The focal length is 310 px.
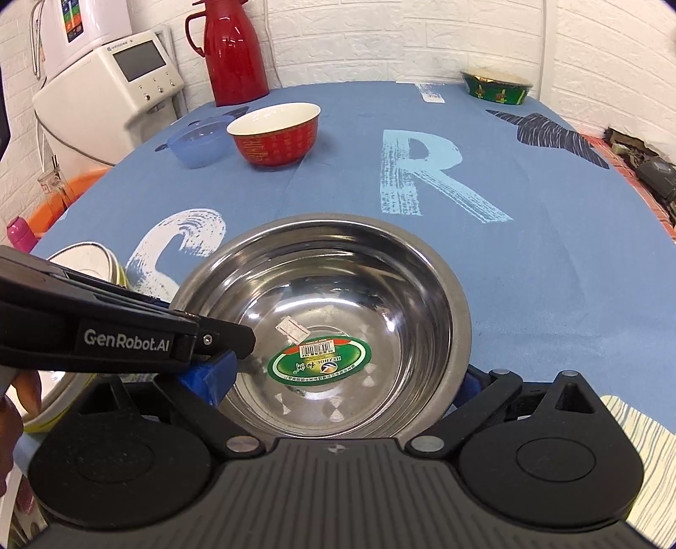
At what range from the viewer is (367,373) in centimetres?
14.4

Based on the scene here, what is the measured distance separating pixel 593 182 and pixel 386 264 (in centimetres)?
33.2

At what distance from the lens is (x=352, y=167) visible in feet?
1.054

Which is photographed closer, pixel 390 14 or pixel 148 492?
pixel 148 492

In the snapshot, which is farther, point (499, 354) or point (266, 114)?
point (266, 114)

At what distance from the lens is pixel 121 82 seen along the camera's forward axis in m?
0.493

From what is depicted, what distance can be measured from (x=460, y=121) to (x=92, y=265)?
501 mm

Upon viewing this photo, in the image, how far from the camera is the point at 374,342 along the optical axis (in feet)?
0.504

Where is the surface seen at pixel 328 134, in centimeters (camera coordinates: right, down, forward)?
(-1.4, -19.0, 39.6)

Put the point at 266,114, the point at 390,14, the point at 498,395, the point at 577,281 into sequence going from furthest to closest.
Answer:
the point at 390,14
the point at 266,114
the point at 577,281
the point at 498,395

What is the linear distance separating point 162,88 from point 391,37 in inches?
22.72

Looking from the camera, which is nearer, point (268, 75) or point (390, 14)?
point (390, 14)

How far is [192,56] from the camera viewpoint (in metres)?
0.638

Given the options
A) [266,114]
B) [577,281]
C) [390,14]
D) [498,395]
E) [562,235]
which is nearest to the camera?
[498,395]

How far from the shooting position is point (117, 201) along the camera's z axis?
13.93 inches

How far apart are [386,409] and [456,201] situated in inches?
7.96

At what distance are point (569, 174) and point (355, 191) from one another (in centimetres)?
26.7

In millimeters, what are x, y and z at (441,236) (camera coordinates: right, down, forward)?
(79, -30, 231)

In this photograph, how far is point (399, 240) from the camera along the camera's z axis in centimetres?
14.7

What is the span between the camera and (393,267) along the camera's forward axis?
0.152m

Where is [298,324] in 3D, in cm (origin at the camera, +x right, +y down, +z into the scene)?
(-2.1, 2.6, 16.5)

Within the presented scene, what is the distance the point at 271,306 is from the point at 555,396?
0.142m

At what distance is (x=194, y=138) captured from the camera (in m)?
0.402
